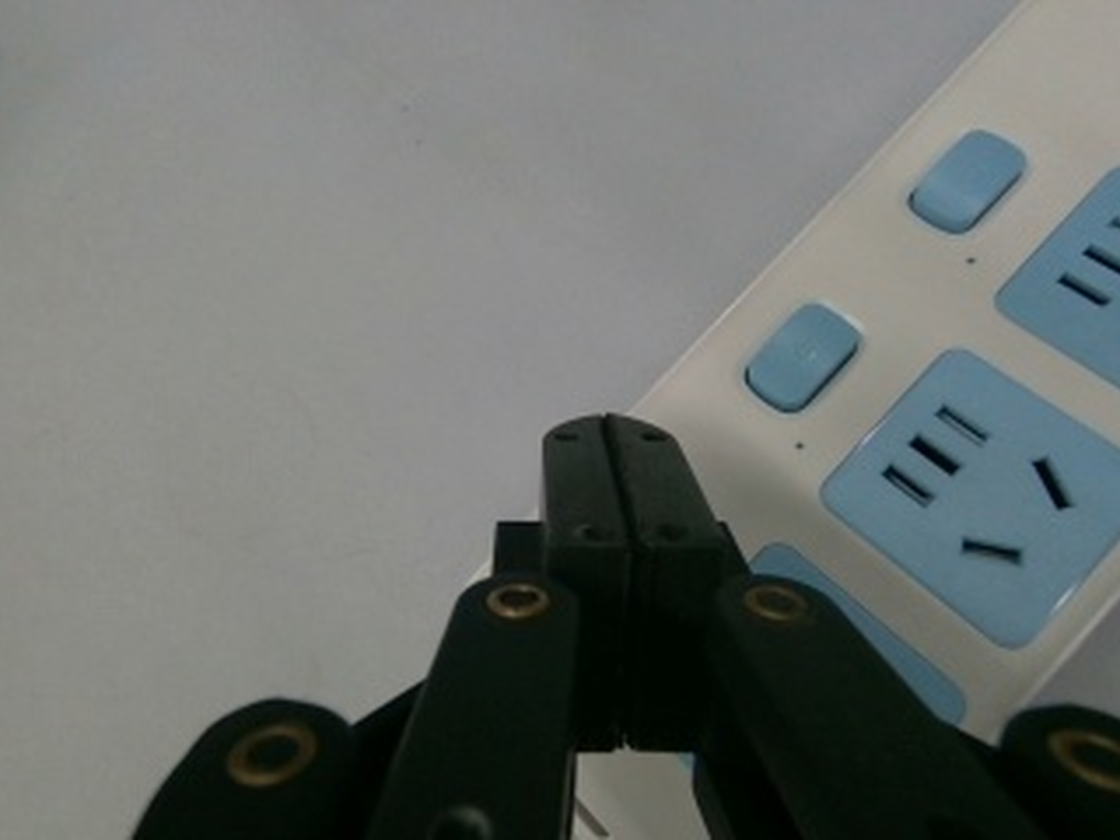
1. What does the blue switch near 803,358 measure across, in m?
0.012 m.
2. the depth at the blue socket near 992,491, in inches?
4.3 in.
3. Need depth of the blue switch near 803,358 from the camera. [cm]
12.1 cm.
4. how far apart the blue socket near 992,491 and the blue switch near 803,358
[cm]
3.3 cm.
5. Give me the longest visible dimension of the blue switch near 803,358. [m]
0.019 m.
